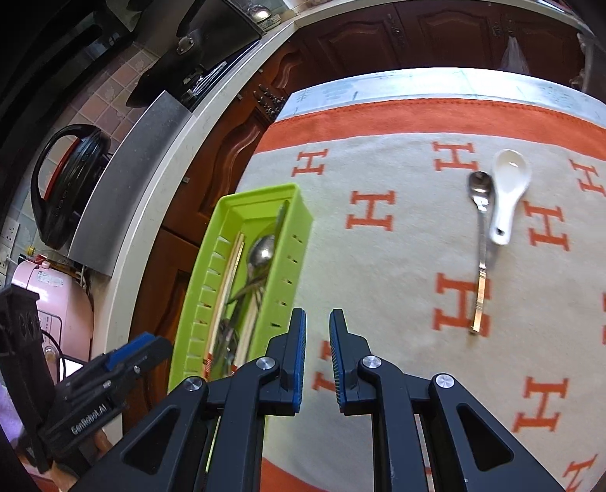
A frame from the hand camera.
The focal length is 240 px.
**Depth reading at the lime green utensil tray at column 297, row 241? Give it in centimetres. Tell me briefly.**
Roughly 22.5 cm.

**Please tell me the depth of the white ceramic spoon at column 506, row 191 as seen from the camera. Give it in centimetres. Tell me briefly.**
Depth: 14.7 cm.

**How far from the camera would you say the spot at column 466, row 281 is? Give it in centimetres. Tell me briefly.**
Estimated at 15.1 cm.

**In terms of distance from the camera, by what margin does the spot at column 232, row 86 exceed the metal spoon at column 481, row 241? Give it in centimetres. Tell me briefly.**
Around 25.5 cm, I think.

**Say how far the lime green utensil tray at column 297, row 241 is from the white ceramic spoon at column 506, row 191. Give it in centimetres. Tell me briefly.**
Just about 20.2 cm.

